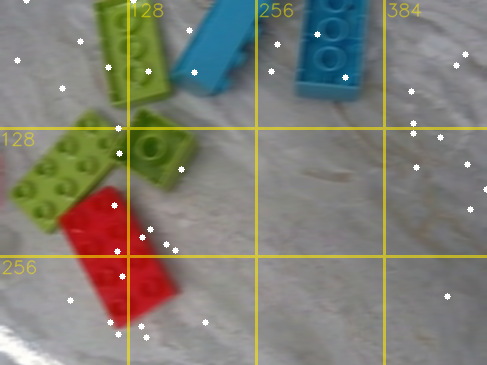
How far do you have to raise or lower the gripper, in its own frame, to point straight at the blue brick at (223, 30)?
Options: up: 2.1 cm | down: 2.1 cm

up: 2.1 cm

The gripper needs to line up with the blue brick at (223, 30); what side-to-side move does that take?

left: 0.9 cm

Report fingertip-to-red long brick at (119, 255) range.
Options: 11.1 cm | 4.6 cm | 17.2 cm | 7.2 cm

17.2 cm

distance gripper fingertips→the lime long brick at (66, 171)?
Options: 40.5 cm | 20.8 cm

20.8 cm

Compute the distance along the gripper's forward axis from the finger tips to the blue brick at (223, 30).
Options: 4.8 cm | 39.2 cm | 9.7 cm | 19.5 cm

19.5 cm

